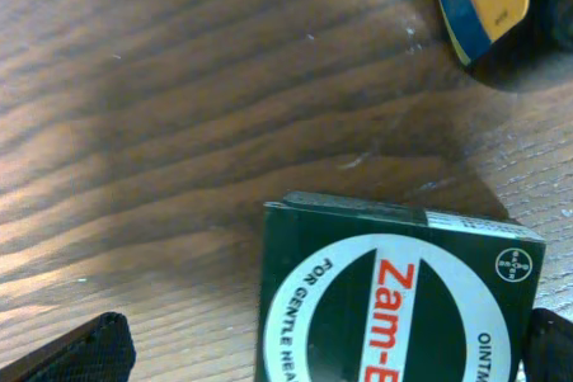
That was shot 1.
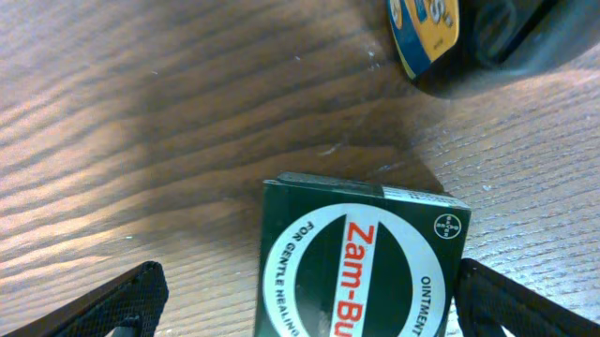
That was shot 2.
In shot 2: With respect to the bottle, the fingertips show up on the left side of the frame.
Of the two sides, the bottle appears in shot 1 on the right.
